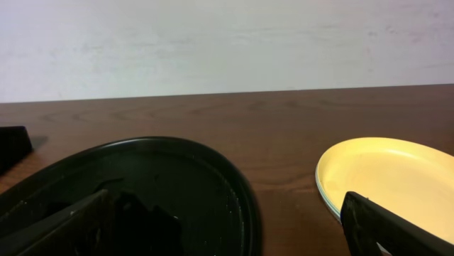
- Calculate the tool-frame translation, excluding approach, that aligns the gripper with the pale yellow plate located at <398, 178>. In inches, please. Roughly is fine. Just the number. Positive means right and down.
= 9, 5
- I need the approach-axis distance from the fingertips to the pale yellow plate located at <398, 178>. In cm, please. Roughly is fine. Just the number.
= 18
